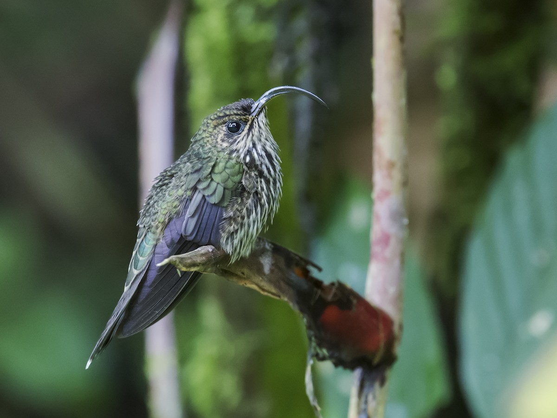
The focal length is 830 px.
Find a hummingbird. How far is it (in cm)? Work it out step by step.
Pixel: (201, 211)
Endpoints: (88, 367), (288, 86)
Apparent size = √((288 − 88)² + (367 − 86)²) = 345 px
Physical size ≈ 11.3 cm
Distance = focal length × physical size / apparent size = 830 × 11.3 / 345 = 27.2 cm
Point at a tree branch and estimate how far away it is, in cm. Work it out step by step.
Pixel: (308, 296)
Endpoints: (203, 246), (391, 350)
Apparent size = √((391 − 203)² + (350 − 246)²) = 215 px
Physical size ≈ 7.5 cm
Distance = focal length × physical size / apparent size = 830 × 7.5 / 215 = 29.0 cm
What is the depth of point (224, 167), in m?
0.275
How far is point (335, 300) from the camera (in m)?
0.287
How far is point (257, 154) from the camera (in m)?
0.285
